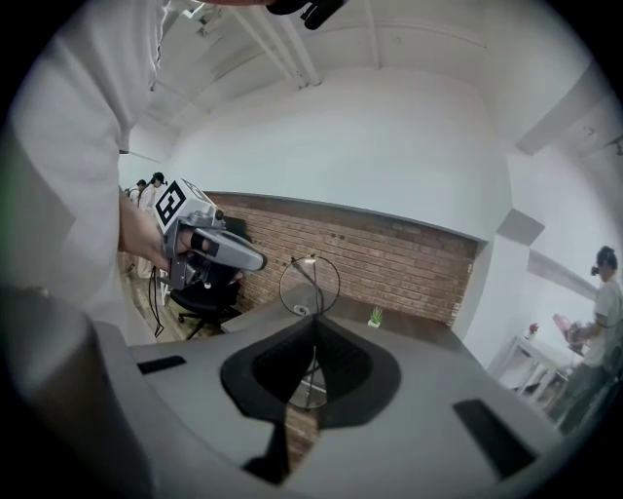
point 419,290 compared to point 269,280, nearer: Point 419,290
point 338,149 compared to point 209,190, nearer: Point 338,149
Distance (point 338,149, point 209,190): 166 cm
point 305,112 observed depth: 111 cm
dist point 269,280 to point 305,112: 166 cm
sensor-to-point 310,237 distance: 122 cm
